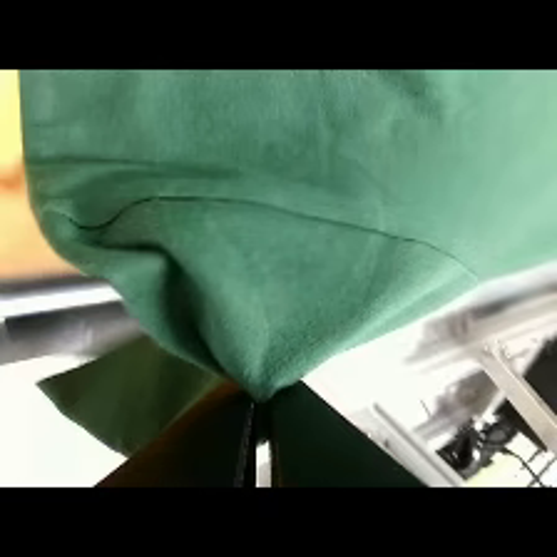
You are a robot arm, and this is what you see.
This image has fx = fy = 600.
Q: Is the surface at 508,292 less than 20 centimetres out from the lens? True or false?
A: false
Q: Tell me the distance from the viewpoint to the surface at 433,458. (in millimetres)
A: around 410 millimetres
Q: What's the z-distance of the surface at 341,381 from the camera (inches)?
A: around 16.3 inches
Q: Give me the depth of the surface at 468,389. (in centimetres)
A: around 60.2 centimetres
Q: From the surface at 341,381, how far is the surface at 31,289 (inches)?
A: around 9.8 inches
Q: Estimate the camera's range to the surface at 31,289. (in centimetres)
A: around 22.0 centimetres
